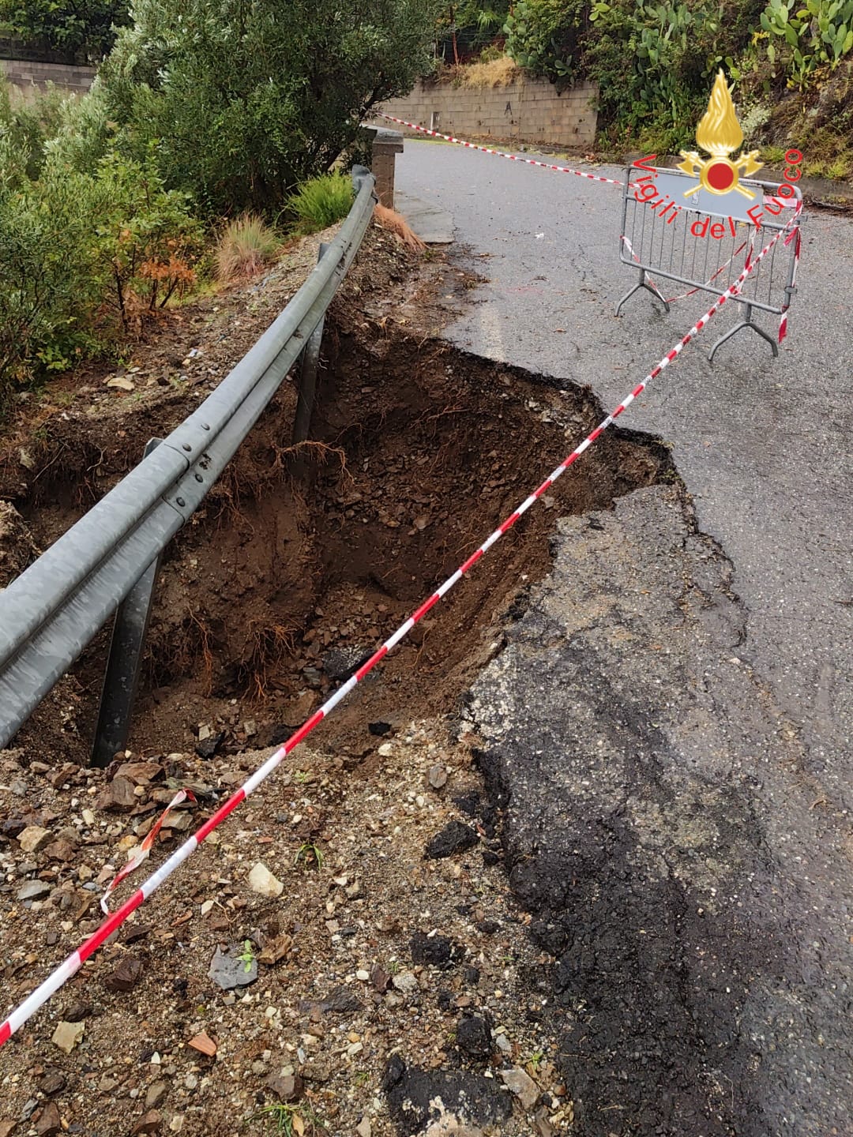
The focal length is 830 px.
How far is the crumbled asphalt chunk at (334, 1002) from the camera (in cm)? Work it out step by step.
Opposite edges: (299, 1005), (361, 1003)
True size ≈ 16.6 cm
Size in pixels = sqrt((361 - 299)^2 + (1005 - 1003)^2) = 62 px
Distance = focal length * true size / size in pixels = 830 * 16.6 / 62 = 222.2 cm
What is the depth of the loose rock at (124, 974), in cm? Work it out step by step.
Opposite edges: (140, 959), (112, 991)
True size ≈ 11.4 cm
Size in pixels = sqrt((140 - 112)^2 + (991 - 959)^2) = 43 px
Distance = focal length * true size / size in pixels = 830 * 11.4 / 43 = 220.0 cm
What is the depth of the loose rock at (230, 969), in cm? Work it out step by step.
Opposite edges: (209, 969), (258, 969)
True size ≈ 13.5 cm
Size in pixels = 258 - 209 = 49 px
Distance = focal length * true size / size in pixels = 830 * 13.5 / 49 = 228.7 cm
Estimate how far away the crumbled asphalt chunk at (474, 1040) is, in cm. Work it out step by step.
Opposite edges: (474, 1013), (474, 1061)
True size ≈ 12.3 cm
Size in pixels = 1061 - 1013 = 48 px
Distance = focal length * true size / size in pixels = 830 * 12.3 / 48 = 212.7 cm
